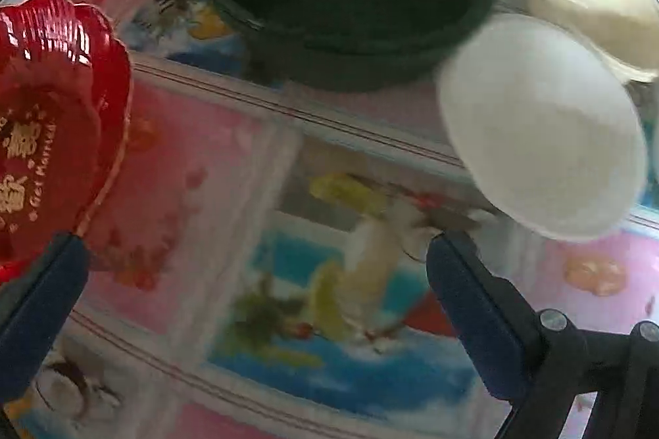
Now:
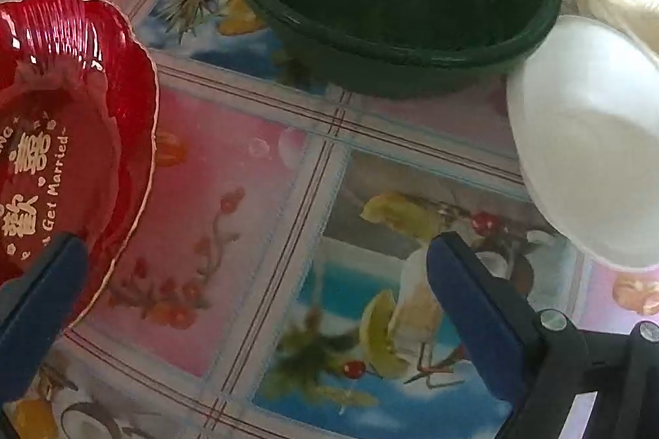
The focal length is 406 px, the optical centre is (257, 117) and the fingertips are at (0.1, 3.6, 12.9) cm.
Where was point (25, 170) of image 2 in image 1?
[17, 154]
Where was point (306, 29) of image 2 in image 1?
[268, 31]
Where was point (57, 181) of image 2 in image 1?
[45, 163]
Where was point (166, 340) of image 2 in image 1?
[133, 302]
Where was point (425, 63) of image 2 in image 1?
[371, 59]
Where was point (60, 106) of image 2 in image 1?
[49, 97]
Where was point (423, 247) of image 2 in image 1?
[368, 223]
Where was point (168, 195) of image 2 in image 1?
[140, 174]
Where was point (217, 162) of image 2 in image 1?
[184, 146]
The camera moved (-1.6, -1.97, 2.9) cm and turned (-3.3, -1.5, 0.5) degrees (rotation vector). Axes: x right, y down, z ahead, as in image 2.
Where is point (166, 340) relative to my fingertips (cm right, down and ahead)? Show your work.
Match in image 1: (133, 302)
Lens distortion: too large to triangulate
Estimated depth ≈ 17.0 cm
Right of the camera ≈ -4.4 cm
Down from the camera ≈ 10.7 cm
From the fingertips = (right, down, depth) − fingertips = (-4.4, 10.7, 17.0) − (0.1, 3.6, 12.9) = (-4.5, 7.1, 4.1) cm
Would closing now pinch that exact spot? no
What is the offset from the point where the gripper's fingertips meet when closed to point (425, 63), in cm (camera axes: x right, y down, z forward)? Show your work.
Match in image 1: (371, 59)
Lens distortion: too large to triangulate
Estimated depth ≈ 14.4 cm
Right of the camera ≈ 6.3 cm
Down from the camera ≈ -2.0 cm
From the fingertips = (right, down, depth) − fingertips = (6.3, -2.0, 14.4) − (0.1, 3.6, 12.9) = (6.2, -5.6, 1.5) cm
Would closing now pinch that exact spot? no
